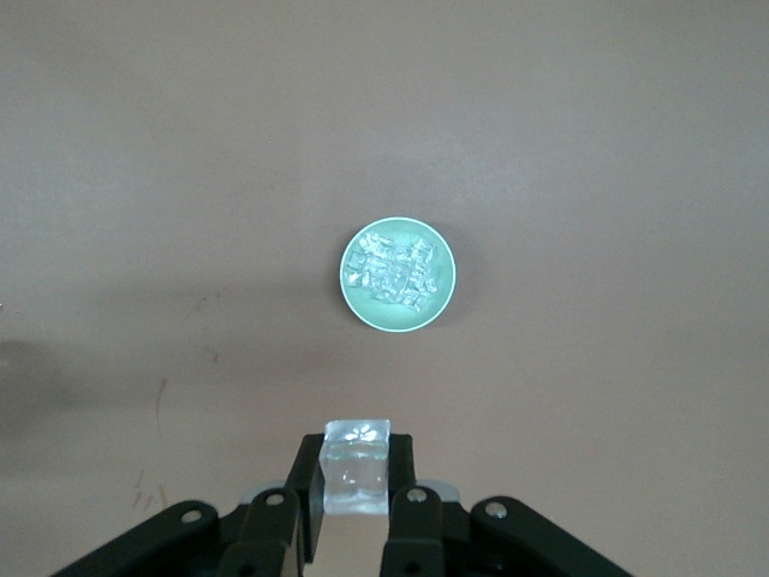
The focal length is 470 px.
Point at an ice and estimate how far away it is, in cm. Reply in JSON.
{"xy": [356, 445], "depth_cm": 14.0}
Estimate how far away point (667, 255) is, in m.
0.596
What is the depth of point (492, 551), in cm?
10.2
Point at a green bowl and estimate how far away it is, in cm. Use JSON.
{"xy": [388, 317], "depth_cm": 57.4}
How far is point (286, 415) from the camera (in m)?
0.621
